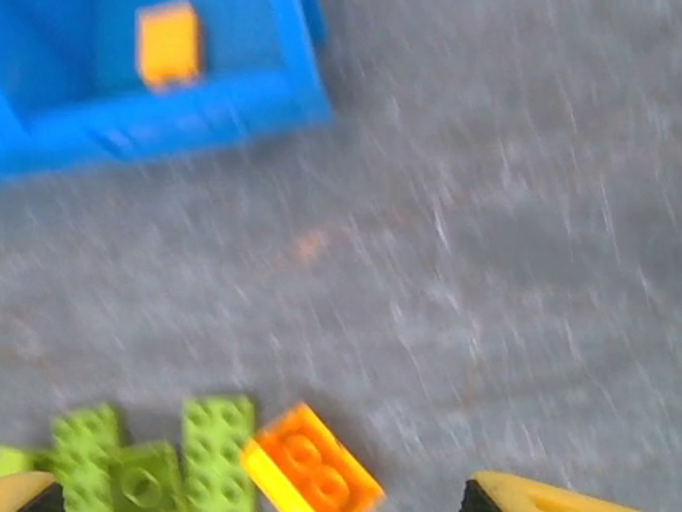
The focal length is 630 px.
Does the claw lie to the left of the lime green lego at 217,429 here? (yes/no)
no
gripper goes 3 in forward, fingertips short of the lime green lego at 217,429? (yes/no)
yes
